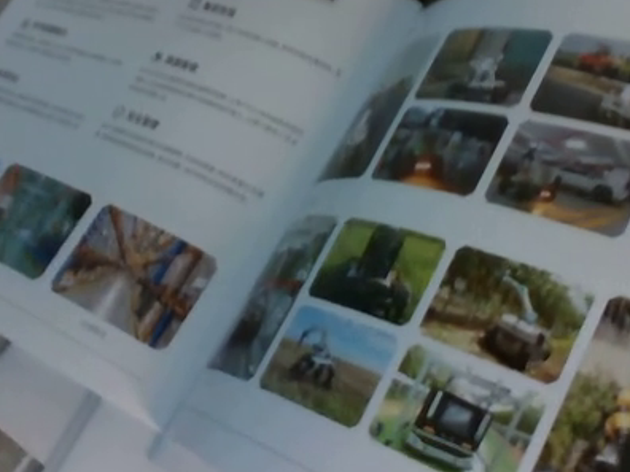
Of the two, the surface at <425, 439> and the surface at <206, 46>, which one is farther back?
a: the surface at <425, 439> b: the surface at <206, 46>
b
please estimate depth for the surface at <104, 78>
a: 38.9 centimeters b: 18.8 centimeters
a
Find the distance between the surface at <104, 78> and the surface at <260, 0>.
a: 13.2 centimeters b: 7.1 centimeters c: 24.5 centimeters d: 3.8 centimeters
b
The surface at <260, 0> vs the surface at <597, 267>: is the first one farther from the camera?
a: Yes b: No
a
